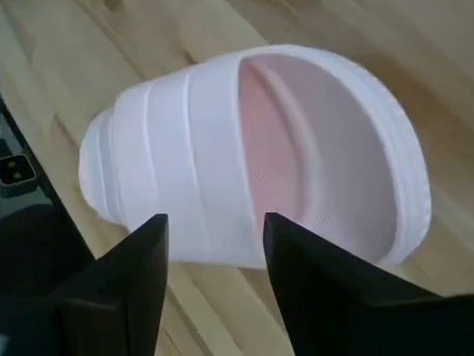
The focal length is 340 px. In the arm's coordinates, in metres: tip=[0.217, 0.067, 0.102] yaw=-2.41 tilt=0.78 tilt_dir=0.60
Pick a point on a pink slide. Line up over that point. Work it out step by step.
Pink slide: pixel (266, 147)
Going straight down, the gripper lands at: (304, 186)
Gap right in the image: about -0.018 m
Gap up in the image: about 0.016 m
Image right, in the arm's axes = (cos(yaw), sin(yaw)) = (cos(-2.41), sin(-2.41)) = (-0.744, -0.668)
Image up, in the arm's axes = (-sin(yaw), cos(yaw)) = (0.668, -0.744)
Move = gap right * image right + gap up * image up = -0.018 * (-0.744, -0.668) + 0.016 * (0.668, -0.744) = (0.024, 0.000) m
New position = tip + move = (0.217, 0.067) + (0.024, 0.000) = (0.241, 0.067) m
Length of the move = sqrt(0.024^2 + 0.000^2) = 0.024 m
Lined up before moving (within 0.02 m)? 0.024 >= 0.02, so no
